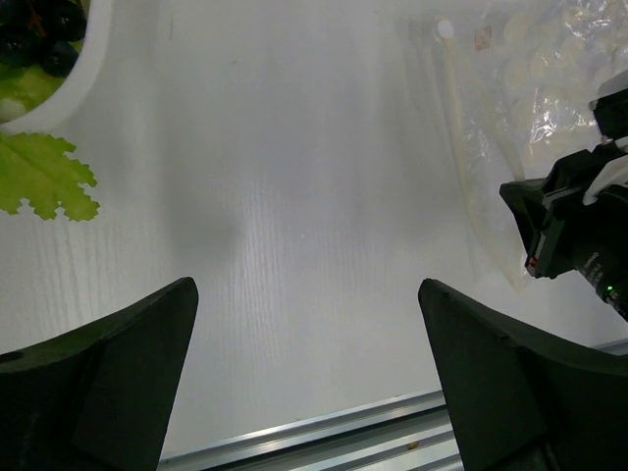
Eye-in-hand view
How much further from the camera does the point at (506, 121) appear to be than the point at (114, 184) in cm? Digits only.

12

Taking depth into account, what's the distance between the point at (506, 121) and the point at (10, 145) in cm? Digits only.

40

Distance of the point at (404, 218) from camera < 50 centimeters? True or false?

True.

Need to know the nearer one: the point at (592, 56) or the point at (589, 370).

point at (589, 370)

Can you tell how far the point at (10, 145) is from the camera in cm? Digits only.

17

What's the spatial distance between the point at (404, 218) and the point at (589, 370) in cm? Digits only.

29

What's the range from the camera to the point at (195, 20) in cm? Digits only.

27

